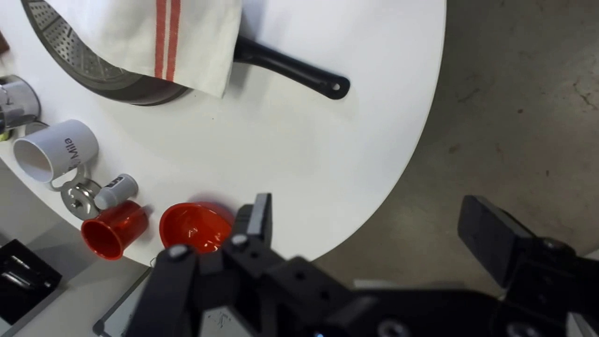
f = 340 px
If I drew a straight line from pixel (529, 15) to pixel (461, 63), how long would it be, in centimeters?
approximately 22.7 cm
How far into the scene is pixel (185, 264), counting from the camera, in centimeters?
approximately 10.3 cm
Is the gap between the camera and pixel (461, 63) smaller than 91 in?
yes
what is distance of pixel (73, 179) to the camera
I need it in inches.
approximately 25.7 in
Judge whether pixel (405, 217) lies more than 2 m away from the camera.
no
